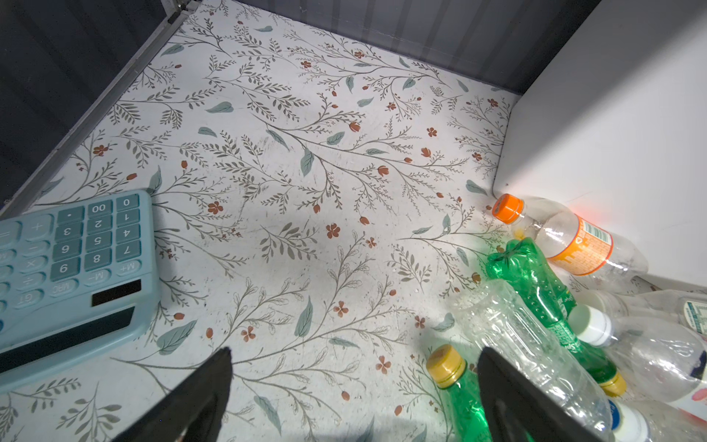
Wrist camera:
From the surface at <192, 367> to the surface at <328, 352> it is 11 centimeters.
From the surface at <429, 363> to the surface at <420, 264> it is 10 centimeters.
From the surface at <264, 200> to the surface at <412, 94> it is 28 centimeters.
The camera is separated from the surface at <192, 367> by 21 centimeters.
Of the surface at <420, 264> and the surface at <328, 352>, the one sitting further away is the surface at <420, 264>.
The surface at <412, 94> has a depth from the camera of 39 centimeters.
The estimated depth of the surface at <264, 200> from the camera is 28 centimeters.
Measured from the camera, the surface at <429, 363> is 22 centimeters away.
